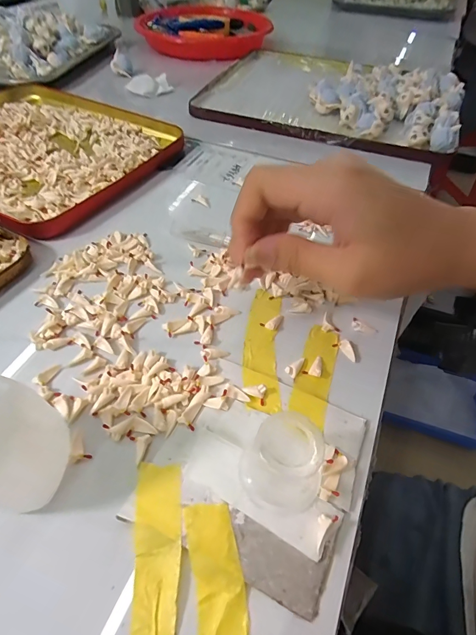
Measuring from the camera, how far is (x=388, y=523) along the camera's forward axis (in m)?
0.30

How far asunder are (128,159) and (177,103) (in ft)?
0.65

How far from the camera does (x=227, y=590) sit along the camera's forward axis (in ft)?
0.48

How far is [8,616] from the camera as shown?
0.14 metres

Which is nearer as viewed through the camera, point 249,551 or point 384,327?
point 249,551

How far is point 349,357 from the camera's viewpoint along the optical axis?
0.22 m

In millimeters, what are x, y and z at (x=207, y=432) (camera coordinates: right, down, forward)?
(-16, 58, 186)

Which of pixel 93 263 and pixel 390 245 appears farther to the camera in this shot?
pixel 93 263

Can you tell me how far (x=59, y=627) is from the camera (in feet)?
0.46

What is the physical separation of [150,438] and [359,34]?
39.23 inches

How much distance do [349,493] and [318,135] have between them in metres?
0.35

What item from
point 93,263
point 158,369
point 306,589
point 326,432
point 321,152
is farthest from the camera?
point 321,152

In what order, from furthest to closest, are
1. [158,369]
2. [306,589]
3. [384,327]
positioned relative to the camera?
[384,327], [158,369], [306,589]

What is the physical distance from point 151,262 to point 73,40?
461 mm

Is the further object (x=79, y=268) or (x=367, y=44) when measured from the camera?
(x=367, y=44)

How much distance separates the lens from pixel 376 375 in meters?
0.22

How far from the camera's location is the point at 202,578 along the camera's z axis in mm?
149

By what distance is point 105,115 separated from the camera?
412mm

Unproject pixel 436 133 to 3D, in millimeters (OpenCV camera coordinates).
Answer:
(201, -186, 368)

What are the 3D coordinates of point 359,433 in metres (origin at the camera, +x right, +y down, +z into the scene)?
(0.063, 0.060, 0.188)

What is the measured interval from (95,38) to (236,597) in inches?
26.91

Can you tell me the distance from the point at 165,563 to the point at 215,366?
0.319 feet

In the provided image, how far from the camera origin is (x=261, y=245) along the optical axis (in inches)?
7.46
